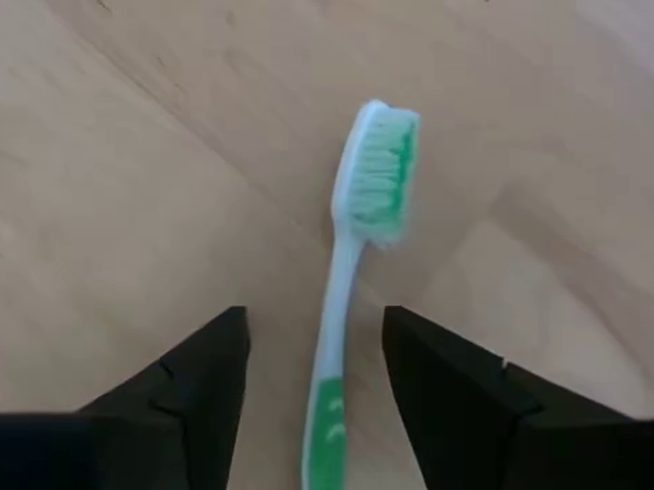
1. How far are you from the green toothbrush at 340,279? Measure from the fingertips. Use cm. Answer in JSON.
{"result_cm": 1.3}
